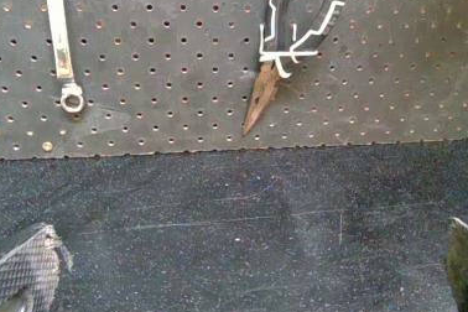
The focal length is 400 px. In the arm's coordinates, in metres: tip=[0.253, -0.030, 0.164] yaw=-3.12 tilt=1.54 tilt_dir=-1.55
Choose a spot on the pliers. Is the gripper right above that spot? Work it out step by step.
Pliers: at (284, 48)
Where the gripper would land: below the picture
Gap right in the picture ≈ 0.023 m
Gap up in the picture ≈ 0.248 m
Picture right, in the arm's axes = (cos(yaw), sin(yaw)) = (cos(-3.12), sin(-3.12)) = (-1.000, -0.022)
Picture up, in the arm's axes = (-sin(yaw), cos(yaw)) = (0.022, -1.000)
Move = gap right × picture right + gap up × picture up = 0.023 × (-1.000, -0.022) + 0.248 × (0.022, -1.000) = (-0.018, -0.249) m
New position = tip + move = (0.253, -0.030) + (-0.018, -0.249) = (0.235, -0.279) m
Distance to move = √((-0.018)² + (-0.249)²) = 0.250 m
Lined up (within 0.02 m)? 0.250 ≥ 0.02, so no
